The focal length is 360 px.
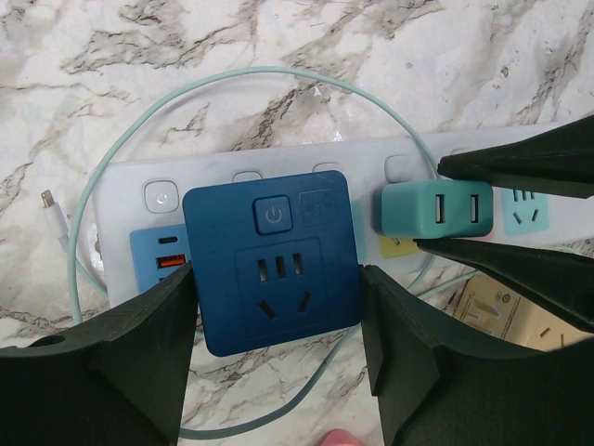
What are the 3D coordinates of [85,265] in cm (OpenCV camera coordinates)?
(-11.5, 2.0, 19.4)

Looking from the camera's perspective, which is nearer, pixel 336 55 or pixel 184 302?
pixel 184 302

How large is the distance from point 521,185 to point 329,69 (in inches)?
5.05

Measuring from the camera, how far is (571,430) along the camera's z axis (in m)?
0.04

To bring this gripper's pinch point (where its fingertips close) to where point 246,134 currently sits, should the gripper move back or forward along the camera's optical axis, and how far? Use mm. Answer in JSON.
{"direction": "forward", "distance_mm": 62}

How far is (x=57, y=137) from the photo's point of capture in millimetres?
187

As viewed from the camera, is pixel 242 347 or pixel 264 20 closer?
pixel 242 347

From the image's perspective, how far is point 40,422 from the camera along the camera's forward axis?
0.06 metres

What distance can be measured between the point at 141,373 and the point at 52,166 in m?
0.15

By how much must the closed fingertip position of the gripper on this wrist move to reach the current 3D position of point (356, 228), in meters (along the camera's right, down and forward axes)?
(0.037, -0.019, 0.048)

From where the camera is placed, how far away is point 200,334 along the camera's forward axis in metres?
0.21

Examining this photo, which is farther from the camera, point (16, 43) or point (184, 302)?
point (16, 43)

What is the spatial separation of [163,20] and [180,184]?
0.10 metres

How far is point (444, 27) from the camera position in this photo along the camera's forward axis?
0.785ft

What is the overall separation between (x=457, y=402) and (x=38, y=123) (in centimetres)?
22.0

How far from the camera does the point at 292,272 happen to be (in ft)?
0.42

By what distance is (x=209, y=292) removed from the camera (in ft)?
0.40

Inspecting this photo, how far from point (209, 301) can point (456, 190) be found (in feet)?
0.37

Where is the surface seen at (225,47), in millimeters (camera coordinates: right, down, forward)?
(-43, -102, 206)

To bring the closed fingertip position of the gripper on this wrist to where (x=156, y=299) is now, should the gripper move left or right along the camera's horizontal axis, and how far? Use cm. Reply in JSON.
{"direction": "left", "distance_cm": 3.4}

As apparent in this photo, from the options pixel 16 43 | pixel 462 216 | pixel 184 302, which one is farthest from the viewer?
pixel 16 43

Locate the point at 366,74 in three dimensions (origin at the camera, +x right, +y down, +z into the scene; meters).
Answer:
(0.041, -0.096, 0.227)

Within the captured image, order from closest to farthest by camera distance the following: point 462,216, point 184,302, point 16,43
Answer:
point 184,302, point 462,216, point 16,43

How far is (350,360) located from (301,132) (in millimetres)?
147

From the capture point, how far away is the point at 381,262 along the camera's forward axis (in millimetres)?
202

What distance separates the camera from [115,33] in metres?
0.19

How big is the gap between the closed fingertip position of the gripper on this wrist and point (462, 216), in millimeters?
83
